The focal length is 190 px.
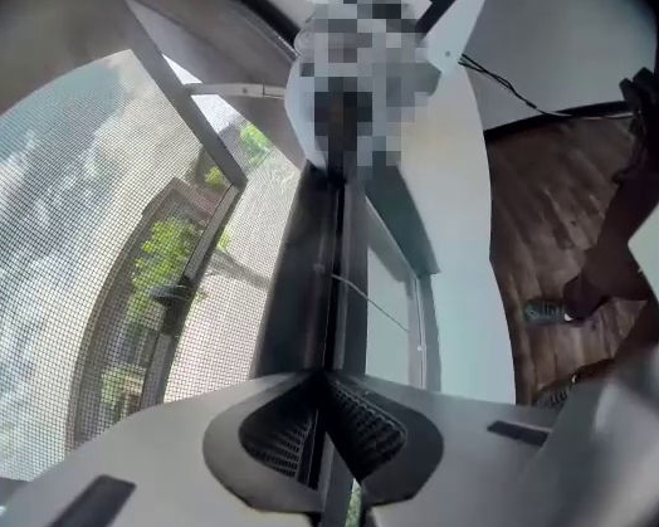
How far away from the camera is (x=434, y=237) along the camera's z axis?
707 mm

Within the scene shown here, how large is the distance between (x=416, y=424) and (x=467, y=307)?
97.4cm

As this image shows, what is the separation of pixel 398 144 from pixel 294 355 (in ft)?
1.763

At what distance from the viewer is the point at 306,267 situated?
124 millimetres

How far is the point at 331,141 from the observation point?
149mm

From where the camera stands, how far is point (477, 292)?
780 millimetres

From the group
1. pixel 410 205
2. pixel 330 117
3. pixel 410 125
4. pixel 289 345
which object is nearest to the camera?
pixel 289 345

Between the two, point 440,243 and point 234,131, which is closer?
point 234,131

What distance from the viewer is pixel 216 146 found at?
408mm

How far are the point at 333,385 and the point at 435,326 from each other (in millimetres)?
941

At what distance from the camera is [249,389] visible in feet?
0.226

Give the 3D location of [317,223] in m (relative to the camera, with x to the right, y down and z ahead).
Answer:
(-0.009, -0.030, 0.140)

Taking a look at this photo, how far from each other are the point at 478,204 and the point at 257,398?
0.767m

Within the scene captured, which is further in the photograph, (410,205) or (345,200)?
(410,205)

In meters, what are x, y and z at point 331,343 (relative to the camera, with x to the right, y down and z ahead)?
(0.002, 0.050, 0.111)

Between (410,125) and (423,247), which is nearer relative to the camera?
(410,125)

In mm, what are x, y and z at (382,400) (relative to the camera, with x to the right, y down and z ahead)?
(22, 53, 63)

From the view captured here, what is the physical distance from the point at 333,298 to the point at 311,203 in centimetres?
7.6

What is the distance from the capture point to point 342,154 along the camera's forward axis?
0.510ft

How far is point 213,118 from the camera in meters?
0.364

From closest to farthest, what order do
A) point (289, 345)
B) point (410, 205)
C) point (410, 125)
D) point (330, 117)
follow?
point (289, 345) → point (330, 117) → point (410, 125) → point (410, 205)

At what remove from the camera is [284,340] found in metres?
0.102

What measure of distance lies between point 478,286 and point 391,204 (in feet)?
2.024
